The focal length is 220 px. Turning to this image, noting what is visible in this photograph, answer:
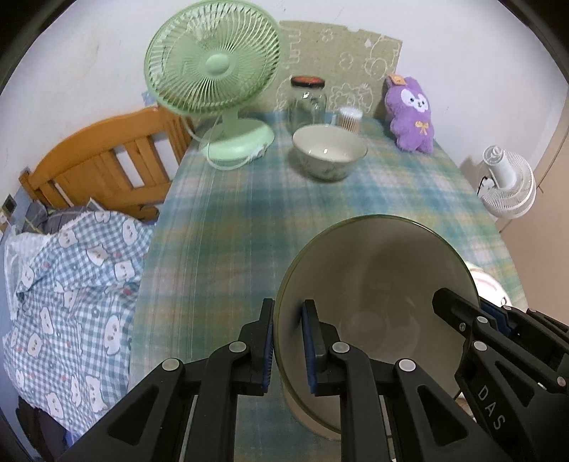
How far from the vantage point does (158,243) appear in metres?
0.30

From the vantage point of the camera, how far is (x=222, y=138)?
1.378 feet

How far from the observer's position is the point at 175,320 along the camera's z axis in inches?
9.41

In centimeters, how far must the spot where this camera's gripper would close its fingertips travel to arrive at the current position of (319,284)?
2.4

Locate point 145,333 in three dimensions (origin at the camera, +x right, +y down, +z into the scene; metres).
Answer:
(-0.183, 0.112, 0.225)

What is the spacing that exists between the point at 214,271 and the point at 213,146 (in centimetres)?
28.5

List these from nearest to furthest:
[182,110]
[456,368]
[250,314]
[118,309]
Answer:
[456,368] < [250,314] < [182,110] < [118,309]

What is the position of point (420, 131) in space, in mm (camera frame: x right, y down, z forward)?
(325, -285, 405)

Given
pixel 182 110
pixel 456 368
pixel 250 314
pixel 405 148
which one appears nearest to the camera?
pixel 456 368

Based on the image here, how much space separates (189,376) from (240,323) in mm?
185

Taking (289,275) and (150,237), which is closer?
(289,275)

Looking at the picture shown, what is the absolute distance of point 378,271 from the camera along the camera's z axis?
0.471 ft

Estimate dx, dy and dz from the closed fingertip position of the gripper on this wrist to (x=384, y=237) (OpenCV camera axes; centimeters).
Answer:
(6.3, -4.2, 0.0)

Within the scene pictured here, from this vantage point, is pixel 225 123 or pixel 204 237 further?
pixel 225 123

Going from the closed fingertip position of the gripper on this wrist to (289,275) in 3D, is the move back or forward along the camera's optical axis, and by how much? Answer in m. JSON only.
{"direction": "back", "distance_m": 0.021}

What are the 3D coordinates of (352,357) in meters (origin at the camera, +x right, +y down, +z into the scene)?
(0.024, 0.040, 0.070)

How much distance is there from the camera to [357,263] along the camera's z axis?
141 mm

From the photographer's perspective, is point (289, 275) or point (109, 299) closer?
point (289, 275)

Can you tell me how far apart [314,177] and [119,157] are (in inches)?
25.47

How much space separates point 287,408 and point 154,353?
172mm

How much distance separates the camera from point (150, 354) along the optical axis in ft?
0.69

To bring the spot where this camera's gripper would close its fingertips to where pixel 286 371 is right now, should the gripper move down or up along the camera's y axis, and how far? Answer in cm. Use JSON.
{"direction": "down", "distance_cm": 2.0}

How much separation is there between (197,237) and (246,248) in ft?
0.26

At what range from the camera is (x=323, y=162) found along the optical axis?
300 mm

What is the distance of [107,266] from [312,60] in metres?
0.80

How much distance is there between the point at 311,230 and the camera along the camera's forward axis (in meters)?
0.32

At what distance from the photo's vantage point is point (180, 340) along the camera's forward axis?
0.23 meters
